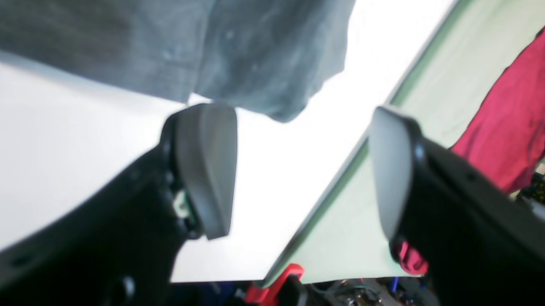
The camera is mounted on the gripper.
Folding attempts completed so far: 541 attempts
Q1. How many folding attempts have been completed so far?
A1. A total of 541 folding attempts have been completed so far.

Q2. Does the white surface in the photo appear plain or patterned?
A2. The white surface appears plain, with no visible pattern.

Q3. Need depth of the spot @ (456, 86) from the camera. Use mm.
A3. approximately 309 millimeters

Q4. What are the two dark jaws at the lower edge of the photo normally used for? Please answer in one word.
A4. Gripping

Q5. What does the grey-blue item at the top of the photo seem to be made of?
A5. It seems to be made of fabric.

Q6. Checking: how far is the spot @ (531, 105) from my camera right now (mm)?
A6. approximately 530 millimeters

